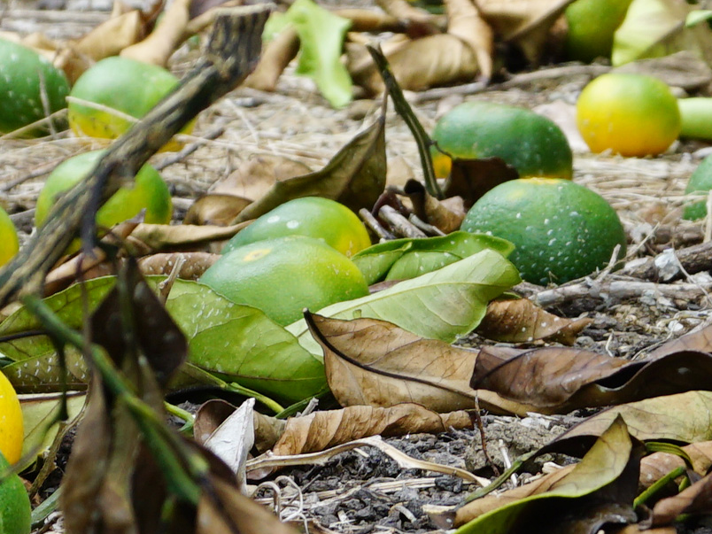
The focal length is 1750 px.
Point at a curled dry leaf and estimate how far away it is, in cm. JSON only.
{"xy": [398, 368], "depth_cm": 62.4}
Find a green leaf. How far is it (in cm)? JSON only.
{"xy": [431, 300], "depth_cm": 67.6}
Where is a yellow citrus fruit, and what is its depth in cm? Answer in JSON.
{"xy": [285, 276], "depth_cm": 68.3}
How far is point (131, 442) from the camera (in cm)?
38.9
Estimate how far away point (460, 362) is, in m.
0.62
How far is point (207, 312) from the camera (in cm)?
64.5
